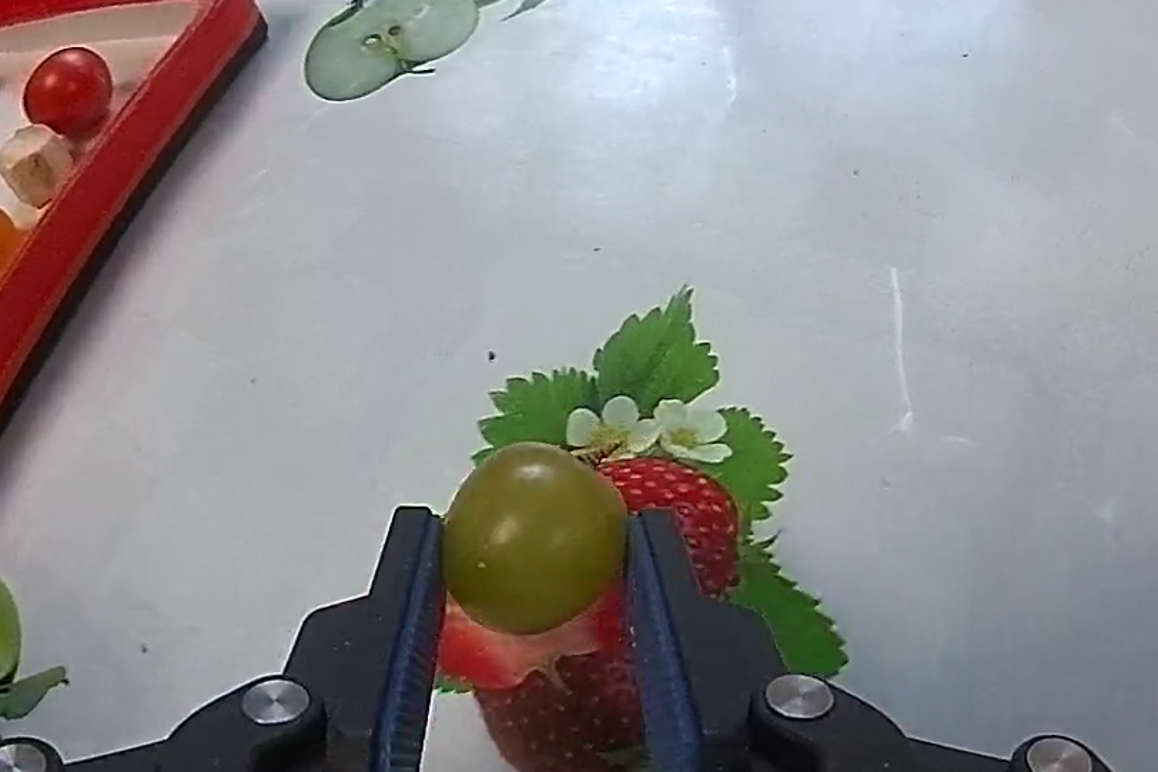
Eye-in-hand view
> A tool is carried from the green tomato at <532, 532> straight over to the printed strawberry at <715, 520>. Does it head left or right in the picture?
right
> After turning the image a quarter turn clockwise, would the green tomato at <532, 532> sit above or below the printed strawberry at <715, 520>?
above
